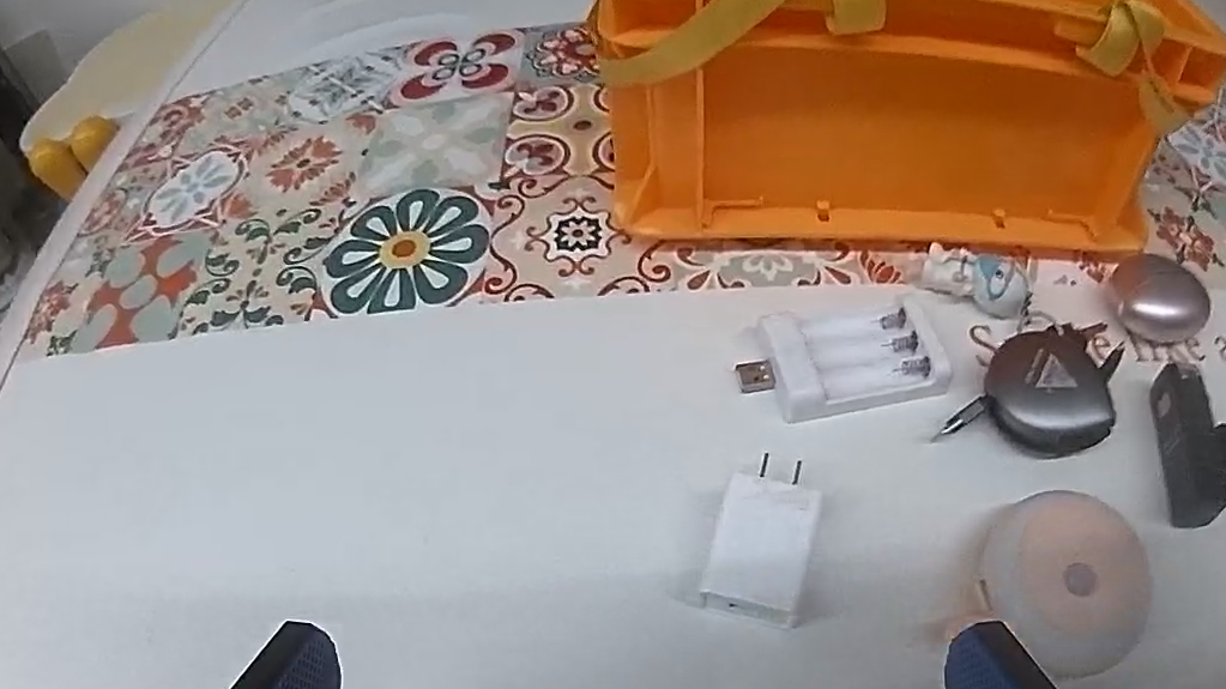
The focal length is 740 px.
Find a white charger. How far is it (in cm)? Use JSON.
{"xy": [767, 523], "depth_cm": 25.1}
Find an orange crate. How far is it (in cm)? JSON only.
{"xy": [960, 122], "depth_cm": 29.2}
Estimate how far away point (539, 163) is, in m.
0.40
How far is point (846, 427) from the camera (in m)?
0.29
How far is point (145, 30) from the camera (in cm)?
123.7
